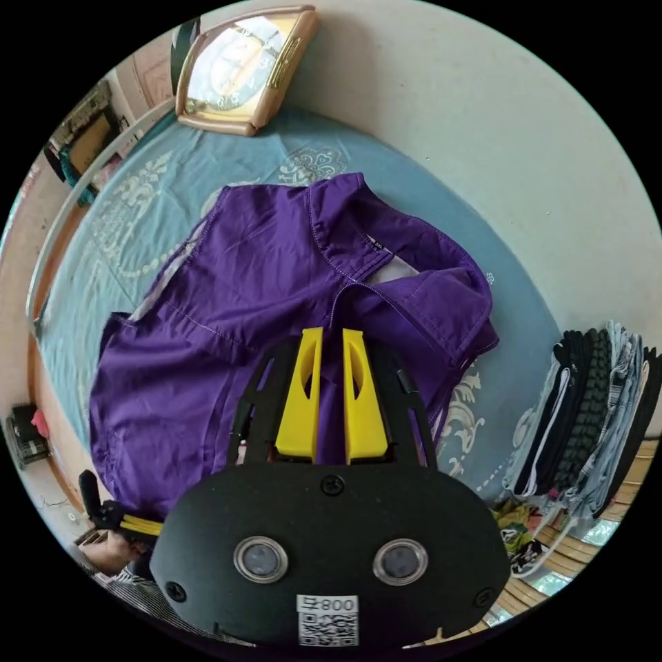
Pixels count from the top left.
Are the camera and the jacket at (228,303) separated by more than 0.43 metres? Yes or no?
Answer: No
By how much does the camera's distance to the spot at (460,374) exceed its distance to the spot at (171,372)?
Answer: 0.074 metres
depth of the spot at (184,254)
Answer: 0.250 metres
What distance is there between the jacket at (228,303) and the spot at (460,374)?
Answer: 0.388 metres
How long would a straight line from the spot at (171,372) to the spot at (372,267) be?
Answer: 0.326 metres
Tell me the distance from the camera to the spot at (481,484).
Answer: 0.306 metres
